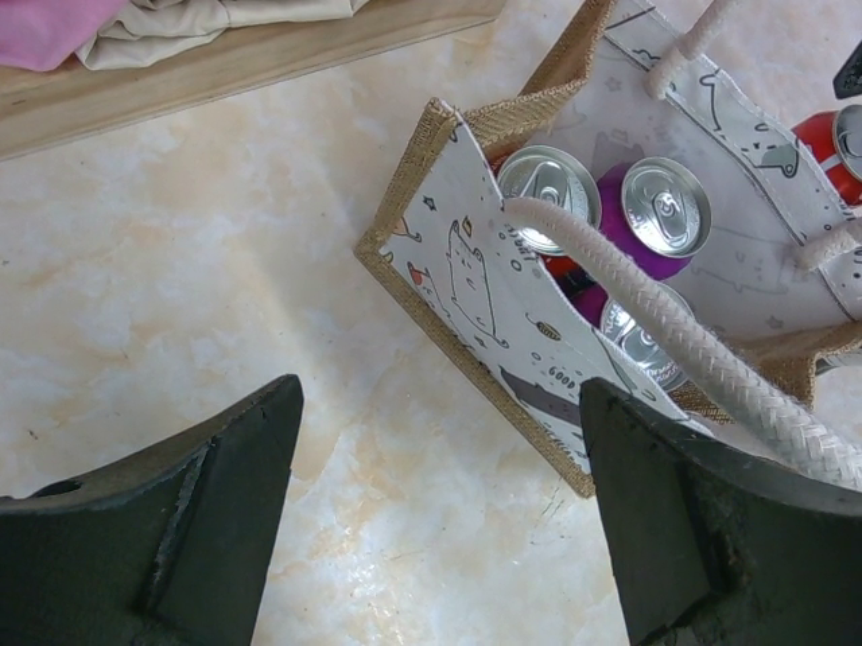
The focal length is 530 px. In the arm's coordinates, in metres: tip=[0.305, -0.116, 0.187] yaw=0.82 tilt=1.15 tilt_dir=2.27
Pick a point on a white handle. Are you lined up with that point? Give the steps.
White handle: at (674, 350)
Where the gripper would land if lowered vertically: (371, 430)
Gap right in the picture ≈ 0.042 m
Gap up in the picture ≈ 0.005 m
Picture right, in the arm's axes = (cos(yaw), sin(yaw)) = (cos(0.82), sin(0.82)) = (0.682, 0.731)
Picture up, in the arm's axes = (-sin(yaw), cos(yaw)) = (-0.731, 0.682)
Move = gap right × picture right + gap up × picture up = 0.042 × (0.682, 0.731) + 0.005 × (-0.731, 0.682) = (0.025, 0.034) m
Target = tip + move = (0.305, -0.116) + (0.025, 0.034) = (0.330, -0.082) m
Distance to move = √(0.025² + 0.034²) = 0.042 m
Lined up (within 0.02 m)? 0.042 ≥ 0.02, so no
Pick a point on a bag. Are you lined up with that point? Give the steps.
Bag: at (472, 283)
Where the gripper would land if lowered vertically: (371, 430)
Gap right in the picture ≈ 0.033 m
Gap up in the picture ≈ 0.060 m
Picture right, in the arm's axes = (cos(yaw), sin(yaw)) = (cos(0.82), sin(0.82)) = (0.682, 0.731)
Picture up, in the arm's axes = (-sin(yaw), cos(yaw)) = (-0.731, 0.682)
Move = gap right × picture right + gap up × picture up = 0.033 × (0.682, 0.731) + 0.060 × (-0.731, 0.682) = (-0.021, 0.065) m
Target = tip + move = (0.305, -0.116) + (-0.021, 0.065) = (0.284, -0.051) m
Distance to move = √((-0.021)² + 0.065²) = 0.068 m
Lined up (within 0.02 m)? 0.068 ≥ 0.02, so no
